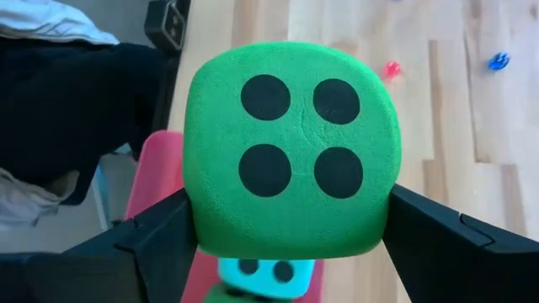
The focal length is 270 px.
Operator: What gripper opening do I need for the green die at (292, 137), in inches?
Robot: About 2.9 inches.
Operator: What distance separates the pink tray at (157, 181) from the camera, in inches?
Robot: About 11.5 inches.
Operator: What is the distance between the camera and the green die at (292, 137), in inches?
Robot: About 3.6 inches.
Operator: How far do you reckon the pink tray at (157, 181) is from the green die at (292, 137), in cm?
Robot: About 24.0 centimetres.
